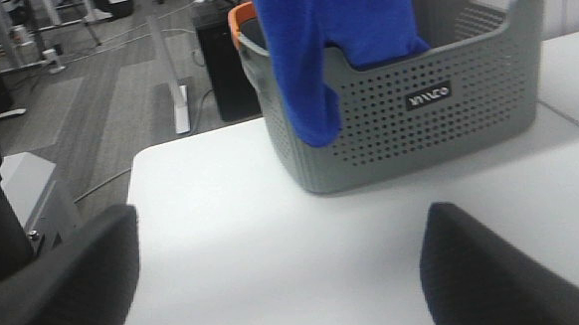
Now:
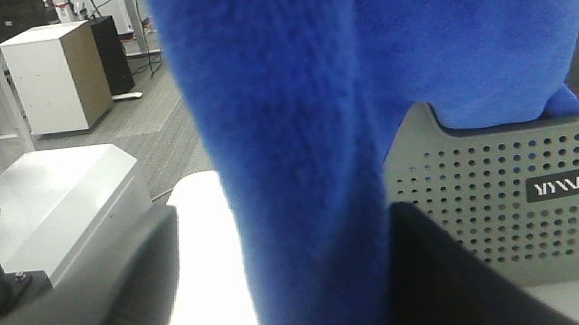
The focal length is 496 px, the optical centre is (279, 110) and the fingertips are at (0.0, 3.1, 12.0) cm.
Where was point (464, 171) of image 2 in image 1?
[367, 95]
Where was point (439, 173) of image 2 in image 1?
[352, 99]
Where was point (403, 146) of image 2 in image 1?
[328, 82]
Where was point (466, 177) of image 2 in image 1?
[368, 99]
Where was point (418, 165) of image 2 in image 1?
[338, 95]
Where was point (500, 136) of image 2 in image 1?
[386, 68]
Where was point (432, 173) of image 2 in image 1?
[348, 99]
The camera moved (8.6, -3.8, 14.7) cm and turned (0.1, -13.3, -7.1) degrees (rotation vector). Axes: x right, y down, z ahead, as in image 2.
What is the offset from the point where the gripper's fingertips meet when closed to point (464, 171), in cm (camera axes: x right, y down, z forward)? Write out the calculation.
Same point in image 1: (367, 95)
Lens distortion: small
Without the rotation = (367, 95) rotated by (-0.1, 13.3, 7.1) degrees = (494, 114)
Parallax in y = 114 - 171 = -57 px
Pixels from centre = 114 - 110 = 4 px
Depth = (focal length · move down - pixels from centre · move ahead) / parallax = (496 · (-3.8) - 4 · 14.7) / (-57) = (-1884.8 - 58.8) / (-57) = -1943.6 / (-57) = 34.1 cm
Right of the camera ≈ 12.5 cm
Down from the camera ≈ 4.2 cm
From the fingertips = (right, down, depth) - fingertips = (12.5, 4.2, 34.1) - (0.0, 3.1, 12.0) = (12.5, 1.1, 22.1) cm
If I closed now, would that point be between the fingertips? no
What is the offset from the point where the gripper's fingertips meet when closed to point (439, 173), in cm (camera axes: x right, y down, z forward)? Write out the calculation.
Same point in image 1: (352, 99)
Lens distortion: small
Without the rotation = (352, 99) rotated by (-0.1, 13.3, 7.1) degrees = (477, 116)
Parallax in y = 116 - 173 = -57 px
Pixels from centre = 116 - 110 = 6 px
Depth = (focal length · move down - pixels from centre · move ahead) / parallax = (496 · (-3.8) - 6 · 14.7) / (-57) = (-1884.8 - 88.2) / (-57) = -1973 / (-57) = 34.6 cm
Right of the camera ≈ 11.0 cm
Down from the camera ≈ 4.4 cm
From the fingertips = (right, down, depth) - fingertips = (11.0, 4.4, 34.6) - (0.0, 3.1, 12.0) = (11.0, 1.3, 22.6) cm
If I closed now, would that point be between the fingertips? no
